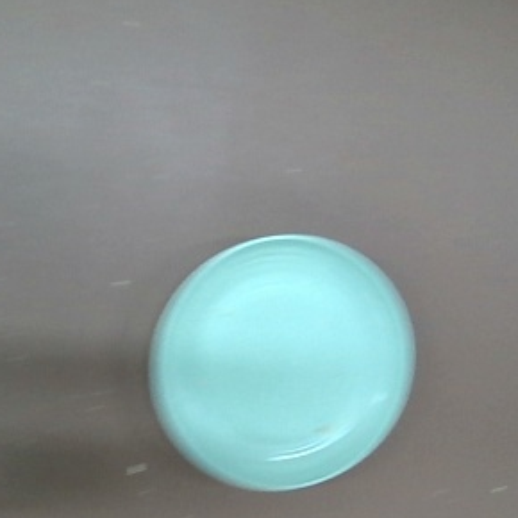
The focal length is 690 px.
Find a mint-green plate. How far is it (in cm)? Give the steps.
Position in the image: (281, 359)
Edge pixels: (150, 363), (413, 363)
Size in pixels = 413 - 150 = 263 px
Physical size ≈ 20.8 cm
Distance = focal length * physical size / size in pixels = 690 * 20.8 / 263 = 54.6 cm
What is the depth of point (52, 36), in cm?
49.1
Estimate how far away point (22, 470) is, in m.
0.530
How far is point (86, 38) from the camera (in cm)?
49.5
